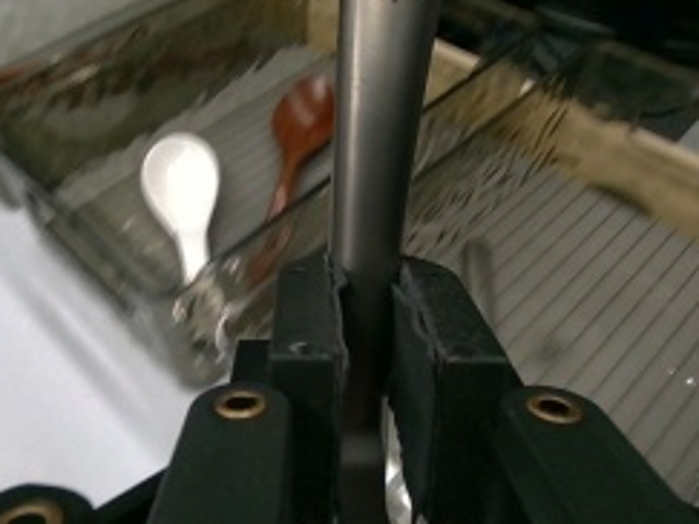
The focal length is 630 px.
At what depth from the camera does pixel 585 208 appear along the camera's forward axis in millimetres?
362

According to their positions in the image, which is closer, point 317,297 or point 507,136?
point 317,297

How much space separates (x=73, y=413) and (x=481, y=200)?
0.749 feet

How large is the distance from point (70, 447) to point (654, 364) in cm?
26.5

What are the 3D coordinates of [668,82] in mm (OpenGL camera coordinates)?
(158, 90, -323)

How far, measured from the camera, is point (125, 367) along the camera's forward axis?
0.949 ft

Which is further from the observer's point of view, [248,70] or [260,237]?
[248,70]

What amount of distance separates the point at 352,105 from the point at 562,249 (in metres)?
0.281

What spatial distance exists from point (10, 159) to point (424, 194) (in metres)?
0.189

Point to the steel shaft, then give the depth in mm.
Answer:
(386, 56), 80 mm

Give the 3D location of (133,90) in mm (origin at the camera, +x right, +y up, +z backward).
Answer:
(-130, 103, -366)

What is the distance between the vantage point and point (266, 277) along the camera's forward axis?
26.5 centimetres

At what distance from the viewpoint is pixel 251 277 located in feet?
0.839

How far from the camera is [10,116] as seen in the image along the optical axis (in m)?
0.316

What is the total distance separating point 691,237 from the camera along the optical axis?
0.348 m

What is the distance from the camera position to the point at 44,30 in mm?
463

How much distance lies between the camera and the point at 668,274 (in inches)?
13.06

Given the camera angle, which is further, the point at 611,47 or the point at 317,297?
the point at 611,47
